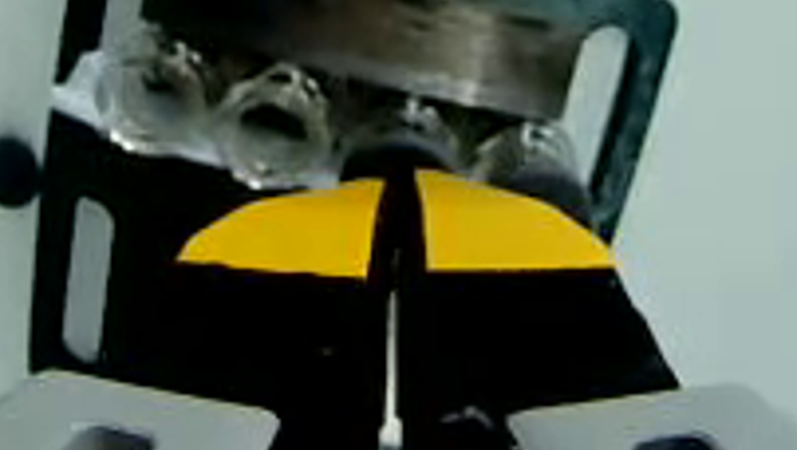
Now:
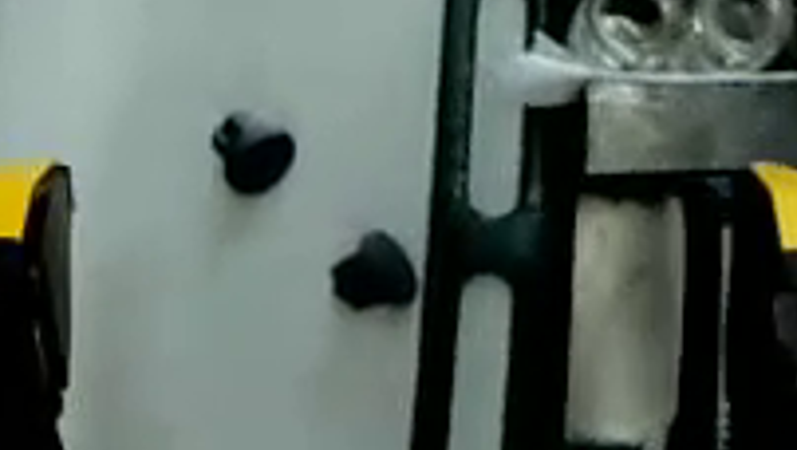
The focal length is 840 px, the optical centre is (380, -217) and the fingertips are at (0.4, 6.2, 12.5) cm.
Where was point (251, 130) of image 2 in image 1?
out of view
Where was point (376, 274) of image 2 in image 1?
out of view
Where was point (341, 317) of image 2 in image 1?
out of view
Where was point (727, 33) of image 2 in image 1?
[258, 141]
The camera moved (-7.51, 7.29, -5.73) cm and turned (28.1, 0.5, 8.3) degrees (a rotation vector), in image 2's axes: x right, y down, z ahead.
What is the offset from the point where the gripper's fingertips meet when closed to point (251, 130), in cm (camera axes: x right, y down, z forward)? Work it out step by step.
In image 1: out of view, so can't triangulate
Depth by eye ≈ 18.0 cm
Right of the camera ≈ -3.0 cm
Down from the camera ≈ 8.0 cm
From the fingertips = (right, down, depth) - fingertips = (-3.0, 8.0, 18.0) - (0.4, 6.2, 12.5) = (-3.4, 1.8, 5.5) cm
Between the fingers? no
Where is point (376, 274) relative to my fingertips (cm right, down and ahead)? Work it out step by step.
In image 1: out of view, so can't triangulate
Depth by eye ≈ 16.2 cm
Right of the camera ≈ -0.1 cm
Down from the camera ≈ 10.8 cm
From the fingertips = (right, down, depth) - fingertips = (-0.1, 10.8, 16.2) - (0.4, 6.2, 12.5) = (-0.5, 4.6, 3.7) cm
Between the fingers? no
